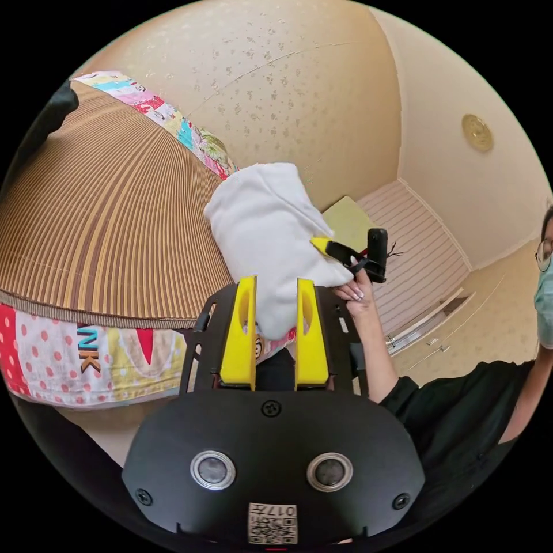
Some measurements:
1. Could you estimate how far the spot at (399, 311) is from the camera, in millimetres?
Around 2358 mm
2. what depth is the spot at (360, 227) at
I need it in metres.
Around 2.466 m
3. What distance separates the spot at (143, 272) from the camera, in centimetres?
Around 18.5 cm
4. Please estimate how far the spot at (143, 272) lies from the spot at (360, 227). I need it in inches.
Around 114.9 in
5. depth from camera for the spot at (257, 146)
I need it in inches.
Around 55.7 in
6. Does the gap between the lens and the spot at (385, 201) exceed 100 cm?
Yes
